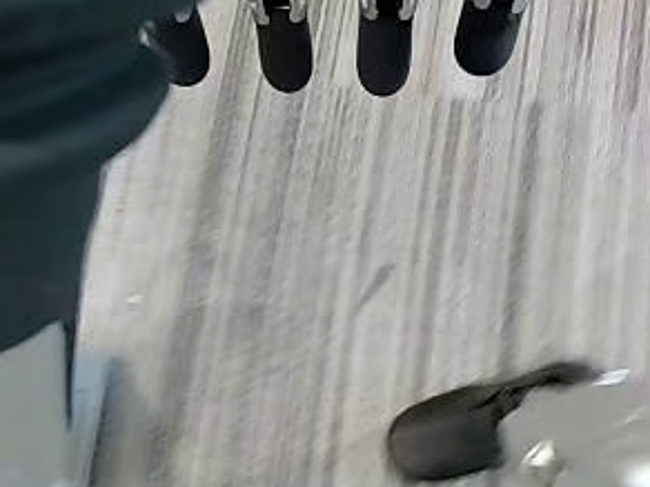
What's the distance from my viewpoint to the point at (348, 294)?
~592 millimeters

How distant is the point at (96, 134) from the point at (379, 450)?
~542 millimeters

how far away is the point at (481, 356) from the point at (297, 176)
~218 millimeters

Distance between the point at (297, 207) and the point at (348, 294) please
~88 millimeters

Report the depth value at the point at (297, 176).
~612 millimeters

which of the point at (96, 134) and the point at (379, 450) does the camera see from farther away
the point at (379, 450)

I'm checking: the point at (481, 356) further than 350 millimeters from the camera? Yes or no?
yes

